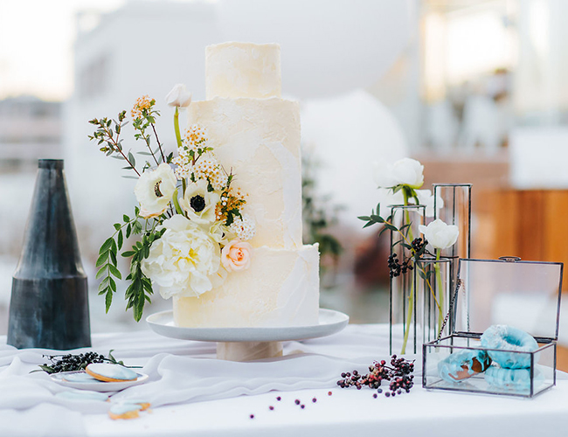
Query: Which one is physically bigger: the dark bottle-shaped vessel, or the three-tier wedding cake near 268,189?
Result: the three-tier wedding cake
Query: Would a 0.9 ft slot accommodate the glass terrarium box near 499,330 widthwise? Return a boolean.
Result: true
